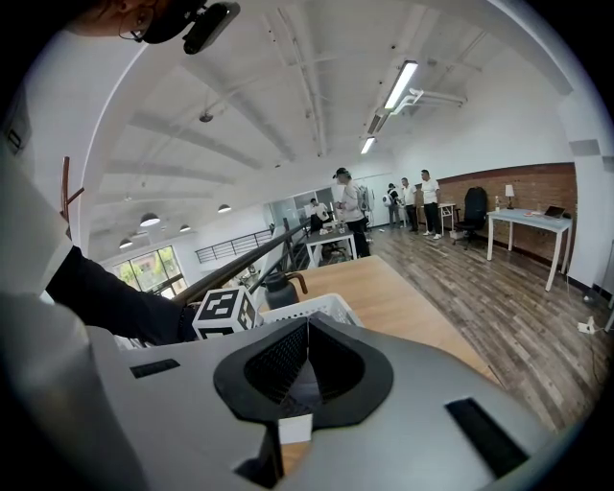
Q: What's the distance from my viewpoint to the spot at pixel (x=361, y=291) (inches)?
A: ~27.7 inches
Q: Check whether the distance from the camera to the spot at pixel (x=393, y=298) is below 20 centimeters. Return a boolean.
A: false
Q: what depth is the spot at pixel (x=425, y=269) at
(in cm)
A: ~190.8 centimeters
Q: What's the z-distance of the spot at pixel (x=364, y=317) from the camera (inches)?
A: ~20.4 inches
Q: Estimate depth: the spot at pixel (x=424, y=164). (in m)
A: ~3.117 meters
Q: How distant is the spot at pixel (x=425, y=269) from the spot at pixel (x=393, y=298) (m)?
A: ~1.985 meters
